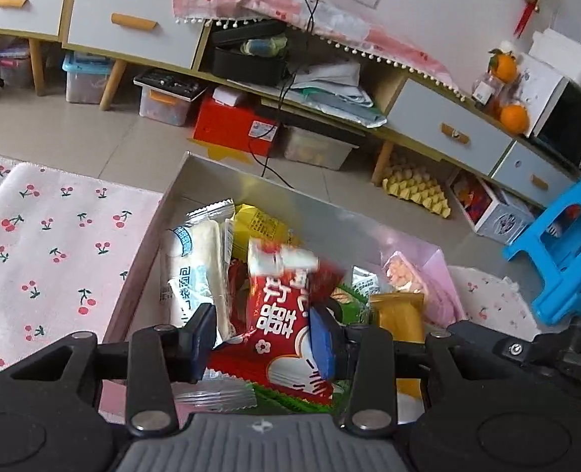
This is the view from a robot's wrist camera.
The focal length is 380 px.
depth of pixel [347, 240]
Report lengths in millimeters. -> ~330 millimeters
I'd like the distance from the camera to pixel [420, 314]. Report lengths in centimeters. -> ~23.5 centimeters
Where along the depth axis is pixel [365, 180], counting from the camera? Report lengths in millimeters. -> ~1194 millimeters
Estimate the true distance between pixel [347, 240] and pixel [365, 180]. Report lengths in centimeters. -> ~90.4 centimeters
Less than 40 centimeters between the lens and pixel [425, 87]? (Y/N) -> N
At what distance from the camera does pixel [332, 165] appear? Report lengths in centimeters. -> ~114.4 centimeters
